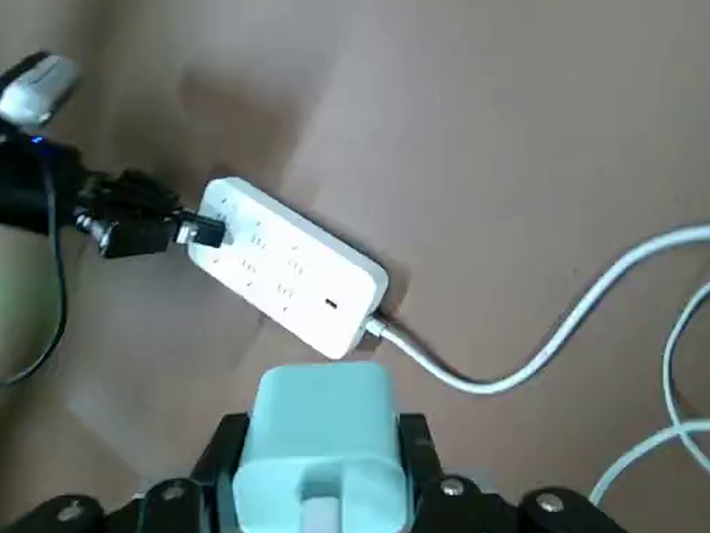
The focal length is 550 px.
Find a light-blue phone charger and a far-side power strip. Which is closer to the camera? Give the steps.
Light-blue phone charger: at (320, 480), depth ~ 12.6 cm
Far-side power strip: at (317, 285), depth ~ 45.6 cm
Depths: 12.6 < 45.6
Closer to the camera: light-blue phone charger
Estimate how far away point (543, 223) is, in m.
0.399
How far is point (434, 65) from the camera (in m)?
0.411
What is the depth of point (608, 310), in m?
0.391
